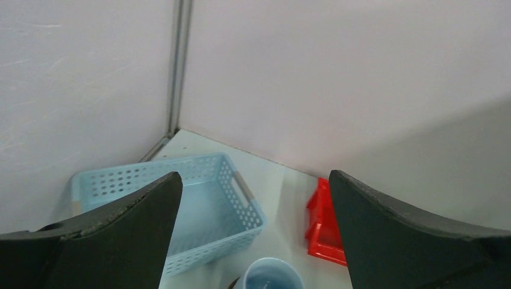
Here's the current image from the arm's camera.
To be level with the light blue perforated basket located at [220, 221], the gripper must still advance 15.2 cm.
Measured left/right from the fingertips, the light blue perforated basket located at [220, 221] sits 7.7 cm left.
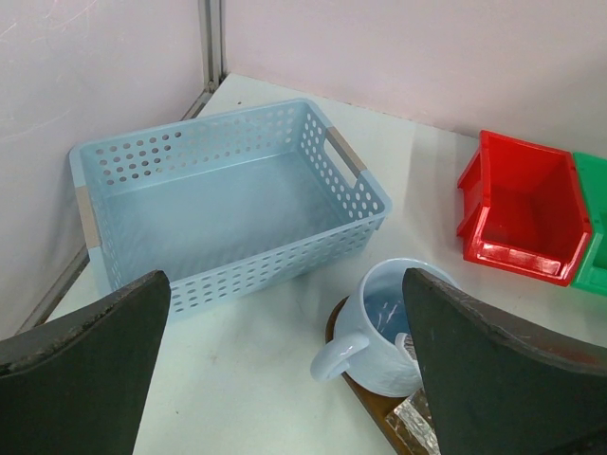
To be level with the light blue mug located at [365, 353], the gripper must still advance 5.3 cm.
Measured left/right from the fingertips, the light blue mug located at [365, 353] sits 6.3 cm right.
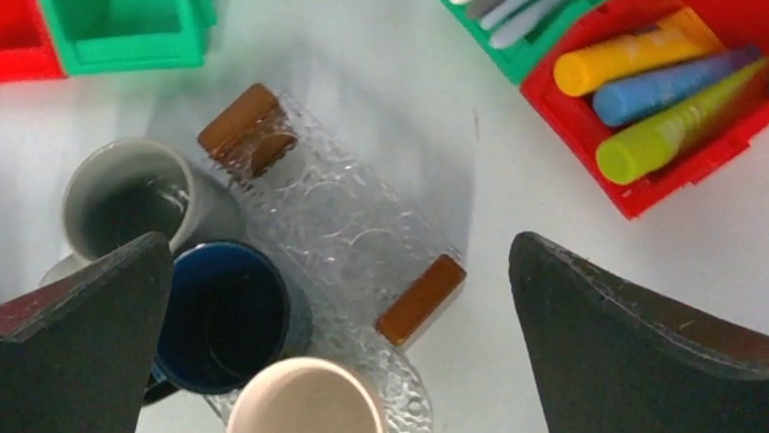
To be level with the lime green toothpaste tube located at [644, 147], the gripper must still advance 14.5 cm.
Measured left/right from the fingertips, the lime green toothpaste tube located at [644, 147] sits 18.0 cm right.
